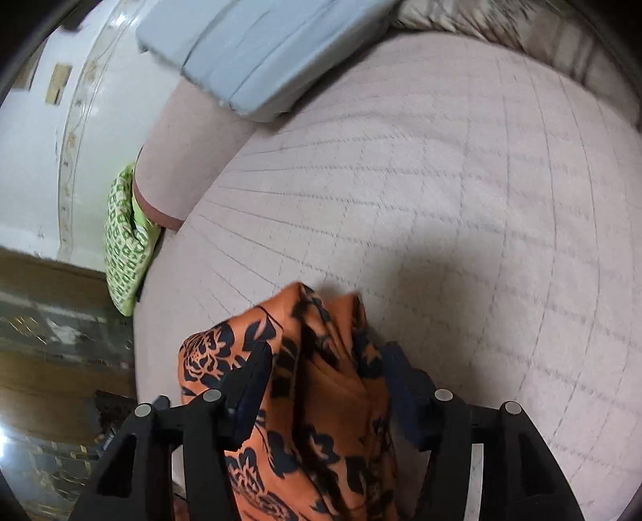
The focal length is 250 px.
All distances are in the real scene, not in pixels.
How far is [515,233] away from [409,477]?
160 mm

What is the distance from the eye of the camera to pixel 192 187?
52.7cm

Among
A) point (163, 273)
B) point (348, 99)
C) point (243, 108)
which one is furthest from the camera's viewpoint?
point (163, 273)

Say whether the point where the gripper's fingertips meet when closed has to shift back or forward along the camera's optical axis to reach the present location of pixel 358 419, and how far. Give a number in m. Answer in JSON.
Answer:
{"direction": "back", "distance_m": 0.027}

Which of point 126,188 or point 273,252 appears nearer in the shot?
point 273,252

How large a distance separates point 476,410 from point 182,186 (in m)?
0.68

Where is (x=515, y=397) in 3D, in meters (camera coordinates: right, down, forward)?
(0.101, 0.061, 0.092)

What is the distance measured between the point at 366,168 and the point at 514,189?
12.6 centimetres

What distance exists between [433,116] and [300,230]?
167 millimetres

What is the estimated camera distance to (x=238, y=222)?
0.34 meters

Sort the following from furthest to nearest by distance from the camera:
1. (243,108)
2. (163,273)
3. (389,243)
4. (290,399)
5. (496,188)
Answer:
(163,273)
(243,108)
(389,243)
(496,188)
(290,399)

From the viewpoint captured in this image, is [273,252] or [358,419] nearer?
[358,419]

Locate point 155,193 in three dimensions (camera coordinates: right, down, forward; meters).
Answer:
(-0.451, -0.239, 0.525)

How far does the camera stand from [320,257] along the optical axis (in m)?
0.21

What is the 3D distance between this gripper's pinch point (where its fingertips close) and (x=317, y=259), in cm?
10.4

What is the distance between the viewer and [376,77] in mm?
216

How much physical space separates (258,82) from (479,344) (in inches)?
14.37

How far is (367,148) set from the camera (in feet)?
0.67

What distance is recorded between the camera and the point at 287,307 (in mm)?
125

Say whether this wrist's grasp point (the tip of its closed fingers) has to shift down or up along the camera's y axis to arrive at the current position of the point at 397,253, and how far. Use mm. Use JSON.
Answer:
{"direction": "up", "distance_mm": 56}

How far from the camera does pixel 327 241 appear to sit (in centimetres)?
21.2

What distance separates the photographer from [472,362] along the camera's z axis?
0.12 meters

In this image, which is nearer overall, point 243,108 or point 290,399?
point 290,399

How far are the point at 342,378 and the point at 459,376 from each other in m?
0.07

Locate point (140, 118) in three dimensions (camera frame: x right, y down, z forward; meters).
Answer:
(-0.616, -0.551, 0.519)

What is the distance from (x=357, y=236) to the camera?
0.629 ft

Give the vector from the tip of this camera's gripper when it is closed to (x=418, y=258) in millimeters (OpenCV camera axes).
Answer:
(60, -52, 24)
